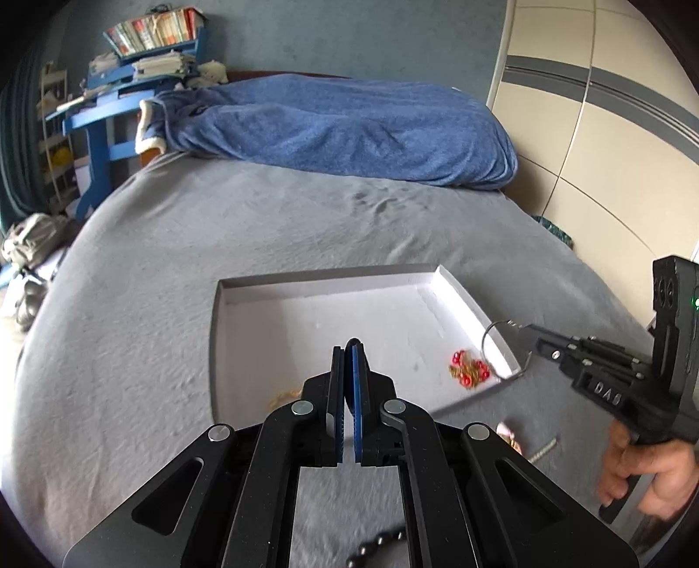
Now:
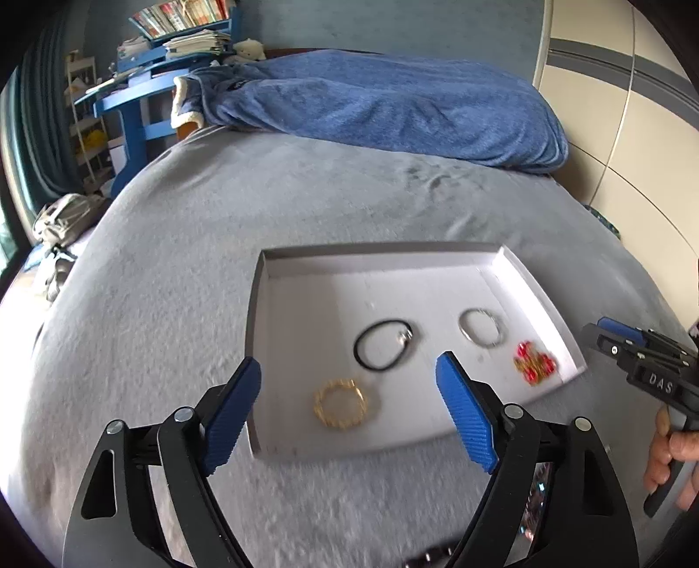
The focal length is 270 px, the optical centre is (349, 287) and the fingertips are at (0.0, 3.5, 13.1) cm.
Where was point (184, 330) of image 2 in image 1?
[156, 352]
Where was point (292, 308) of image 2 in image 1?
[247, 330]
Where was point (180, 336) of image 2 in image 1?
[152, 357]
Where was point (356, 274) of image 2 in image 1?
[303, 298]
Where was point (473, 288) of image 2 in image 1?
[410, 304]
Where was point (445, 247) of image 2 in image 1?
[384, 270]
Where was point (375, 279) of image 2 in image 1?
[319, 302]
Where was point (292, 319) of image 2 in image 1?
[247, 339]
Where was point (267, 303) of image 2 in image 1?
[225, 327]
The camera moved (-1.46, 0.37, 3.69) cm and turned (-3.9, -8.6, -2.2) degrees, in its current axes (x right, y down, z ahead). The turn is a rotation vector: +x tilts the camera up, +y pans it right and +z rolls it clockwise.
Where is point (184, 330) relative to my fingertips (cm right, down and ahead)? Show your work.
Match in image 1: (156, 352)
Lens distortion: too large to triangulate
Depth ≈ 20.1 cm
Right of the camera ≈ -14.4 cm
Down from the camera ≈ 3.7 cm
Offset = (right, down, depth) − fingertips = (-14.4, 3.7, 20.1) − (0.0, 3.5, 13.1) = (-14.4, 0.2, 7.0) cm
Between the fingers? no
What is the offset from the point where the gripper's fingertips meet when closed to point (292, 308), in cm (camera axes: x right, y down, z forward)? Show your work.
Match in image 1: (247, 330)
Lens distortion: small
Without the rotation = (247, 330) rotated by (3.9, 8.6, 2.2) degrees = (291, 307)
Shift in x = 291 − 292 = -1 px, too small to triangulate
Depth ≈ 24.4 cm
Right of the camera = (x − centre x) × depth / focal length = (292 − 349) × 24.4 / 270 = -5.2 cm
Down from the camera = (y − centre y) × depth / focal length = (308 − 287) × 24.4 / 270 = 1.9 cm
Offset = (right, down, depth) − fingertips = (-5.2, 1.9, 24.4) − (0.0, 3.5, 13.1) = (-5.2, -1.6, 11.3) cm
Between the fingers? no
